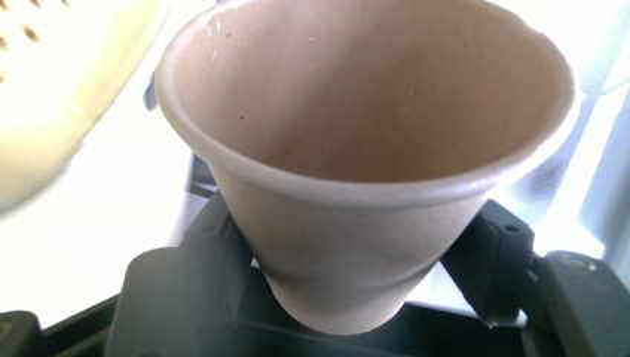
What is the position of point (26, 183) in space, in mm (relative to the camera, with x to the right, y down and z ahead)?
(-85, 2, 94)

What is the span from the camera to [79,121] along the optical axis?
0.113 meters

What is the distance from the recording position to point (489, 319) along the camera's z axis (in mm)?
77

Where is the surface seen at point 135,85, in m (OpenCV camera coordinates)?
(-0.167, -0.087, 0.301)

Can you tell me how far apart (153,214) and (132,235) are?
0.036 m

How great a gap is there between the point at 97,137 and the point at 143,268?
262 mm

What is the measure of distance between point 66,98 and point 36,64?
0.014 m

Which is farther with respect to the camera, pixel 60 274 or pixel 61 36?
pixel 60 274

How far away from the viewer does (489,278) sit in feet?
0.249

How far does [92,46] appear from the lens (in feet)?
0.407

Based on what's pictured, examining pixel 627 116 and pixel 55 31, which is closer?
pixel 55 31

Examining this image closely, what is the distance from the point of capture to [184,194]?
0.436 m

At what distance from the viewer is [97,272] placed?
1.019 feet

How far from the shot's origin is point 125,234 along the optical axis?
33.9 cm

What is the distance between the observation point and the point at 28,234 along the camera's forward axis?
23.6cm

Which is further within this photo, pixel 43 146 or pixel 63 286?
pixel 63 286

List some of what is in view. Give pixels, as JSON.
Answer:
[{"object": "cup", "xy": [357, 149]}]
